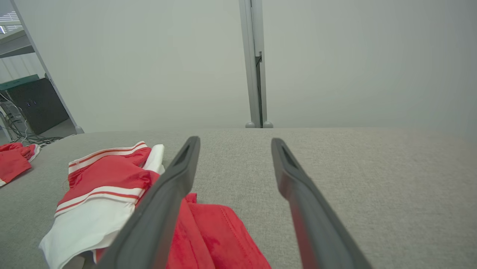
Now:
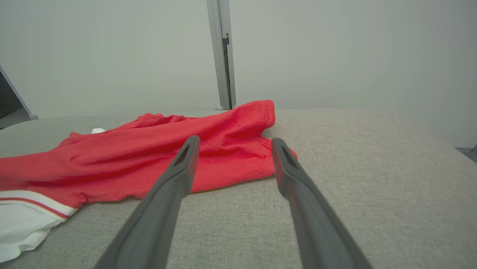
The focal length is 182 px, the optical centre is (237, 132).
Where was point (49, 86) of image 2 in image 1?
[94, 102]
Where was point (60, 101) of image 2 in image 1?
[103, 115]
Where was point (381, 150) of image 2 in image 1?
[440, 178]
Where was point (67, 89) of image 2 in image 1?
[110, 105]
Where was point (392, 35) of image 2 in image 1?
[437, 49]
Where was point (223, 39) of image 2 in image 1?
[255, 57]
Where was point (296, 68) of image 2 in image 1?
[331, 84]
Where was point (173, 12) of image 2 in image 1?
[209, 35]
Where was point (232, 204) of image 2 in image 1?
[282, 234]
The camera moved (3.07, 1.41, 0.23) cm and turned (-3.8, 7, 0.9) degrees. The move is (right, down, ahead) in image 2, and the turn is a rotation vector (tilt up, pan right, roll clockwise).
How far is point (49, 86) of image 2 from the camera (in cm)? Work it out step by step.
Same point in image 1: (94, 102)
Lens distortion: too large to triangulate
Depth ≈ 75.7 cm
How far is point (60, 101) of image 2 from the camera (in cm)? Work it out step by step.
Same point in image 1: (103, 115)
Lens distortion: too large to triangulate
Depth ≈ 78.9 cm
